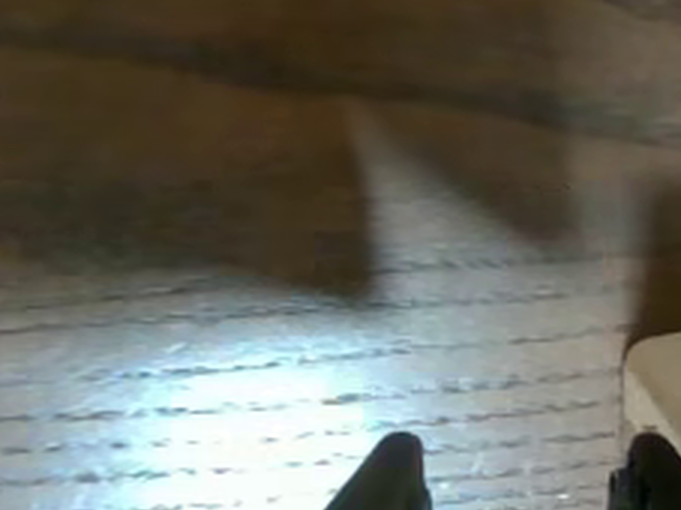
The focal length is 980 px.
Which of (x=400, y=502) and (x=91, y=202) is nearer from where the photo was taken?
(x=400, y=502)

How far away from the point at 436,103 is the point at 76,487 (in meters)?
0.058

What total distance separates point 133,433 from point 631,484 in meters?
0.057

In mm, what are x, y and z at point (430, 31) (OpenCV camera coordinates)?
(10, -24, 102)

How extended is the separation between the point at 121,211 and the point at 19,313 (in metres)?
0.015

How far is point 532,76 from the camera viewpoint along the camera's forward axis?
105mm

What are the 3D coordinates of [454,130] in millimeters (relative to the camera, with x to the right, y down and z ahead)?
(13, -14, 107)

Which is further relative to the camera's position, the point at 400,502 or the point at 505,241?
the point at 505,241

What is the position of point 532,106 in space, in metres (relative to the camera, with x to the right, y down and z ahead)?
(0.022, -0.017, 0.107)

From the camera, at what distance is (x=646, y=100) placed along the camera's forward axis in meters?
0.108

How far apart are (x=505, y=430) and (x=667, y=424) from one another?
0.072ft

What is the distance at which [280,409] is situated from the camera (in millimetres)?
117

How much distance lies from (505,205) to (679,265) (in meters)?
0.025

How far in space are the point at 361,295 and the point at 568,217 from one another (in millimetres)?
26

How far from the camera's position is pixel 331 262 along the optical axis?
111 millimetres

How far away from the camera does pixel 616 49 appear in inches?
4.14

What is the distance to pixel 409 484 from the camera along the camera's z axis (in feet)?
0.284

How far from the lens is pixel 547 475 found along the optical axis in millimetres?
126

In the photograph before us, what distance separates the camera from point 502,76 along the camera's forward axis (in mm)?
105

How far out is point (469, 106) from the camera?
106 millimetres
